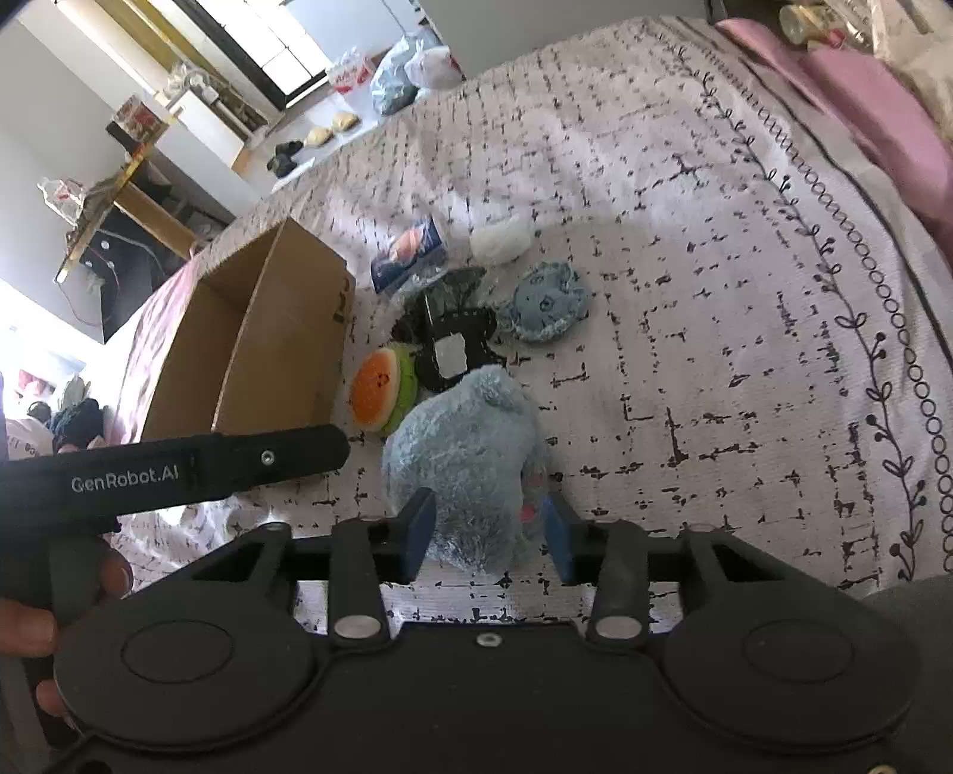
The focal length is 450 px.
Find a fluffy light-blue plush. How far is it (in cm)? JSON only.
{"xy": [471, 445], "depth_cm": 19.4}
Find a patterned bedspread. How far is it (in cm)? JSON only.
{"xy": [752, 377], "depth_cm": 21.1}
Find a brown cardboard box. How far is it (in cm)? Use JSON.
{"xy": [253, 361], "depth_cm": 26.8}
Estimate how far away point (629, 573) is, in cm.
7.1
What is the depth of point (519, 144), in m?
0.399
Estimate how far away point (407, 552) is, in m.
0.091
